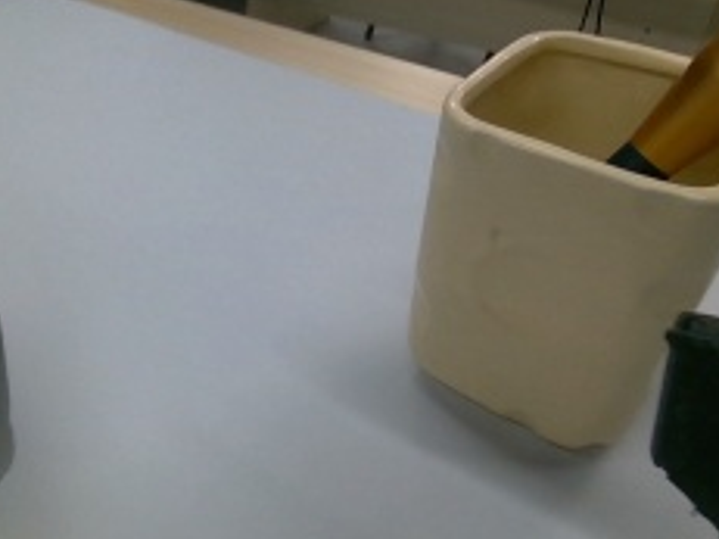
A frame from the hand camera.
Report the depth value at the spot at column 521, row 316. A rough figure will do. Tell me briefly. Estimated at 8 inches.
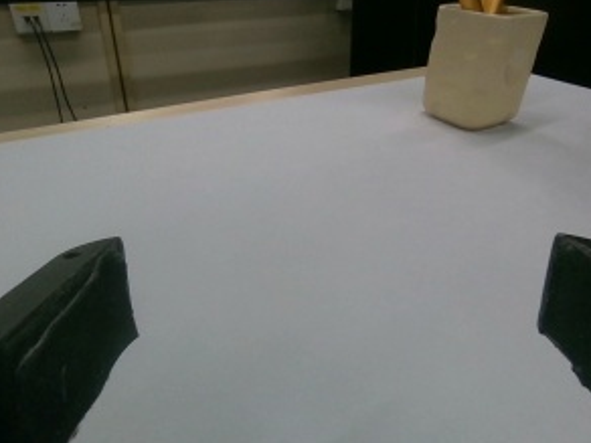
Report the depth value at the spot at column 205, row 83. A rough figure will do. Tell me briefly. Estimated at 63 inches.
